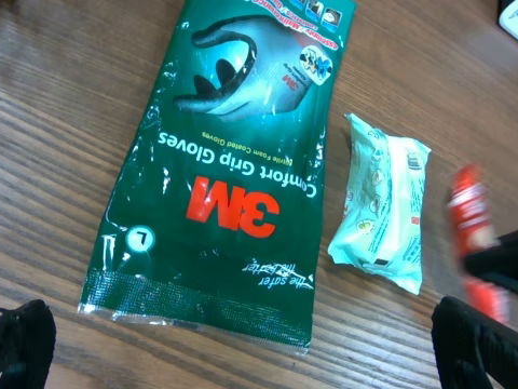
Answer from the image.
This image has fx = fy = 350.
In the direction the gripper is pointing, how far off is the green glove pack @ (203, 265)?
99 millimeters

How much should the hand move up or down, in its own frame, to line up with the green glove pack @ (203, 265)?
58 millimeters down

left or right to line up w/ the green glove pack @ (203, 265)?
Left

